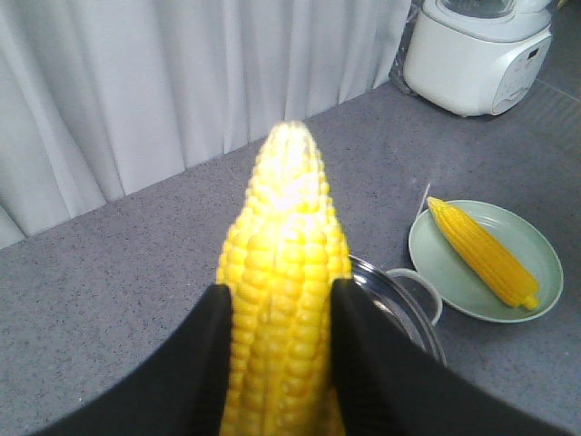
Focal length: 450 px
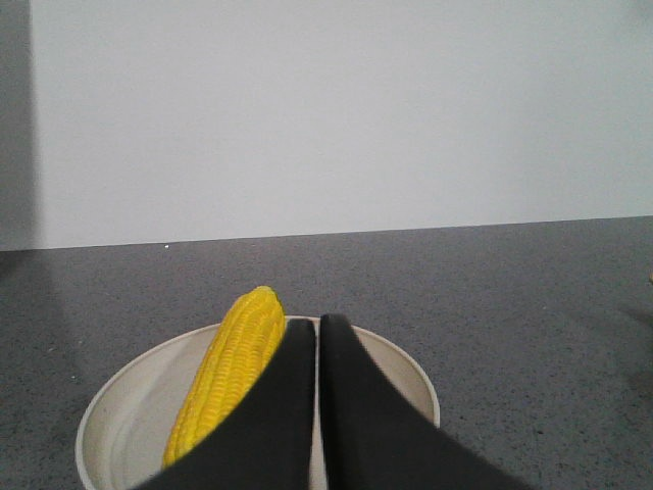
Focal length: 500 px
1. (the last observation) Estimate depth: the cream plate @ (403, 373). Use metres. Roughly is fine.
0.32
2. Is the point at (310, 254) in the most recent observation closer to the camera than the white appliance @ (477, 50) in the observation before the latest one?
Yes.
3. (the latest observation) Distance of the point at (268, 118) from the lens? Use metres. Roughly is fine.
0.63
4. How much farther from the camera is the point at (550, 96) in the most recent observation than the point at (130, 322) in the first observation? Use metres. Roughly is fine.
0.09
